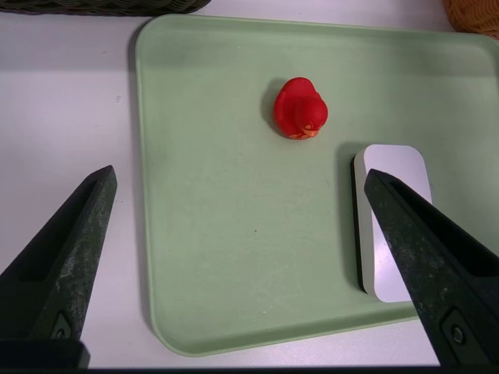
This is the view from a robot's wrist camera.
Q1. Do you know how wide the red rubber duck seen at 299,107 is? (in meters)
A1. 0.040 m.

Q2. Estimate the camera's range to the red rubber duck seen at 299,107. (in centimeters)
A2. 26.1 cm.

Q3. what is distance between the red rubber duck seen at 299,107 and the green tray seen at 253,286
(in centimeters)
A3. 14.6 cm.

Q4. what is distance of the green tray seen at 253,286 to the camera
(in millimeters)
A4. 268 mm.

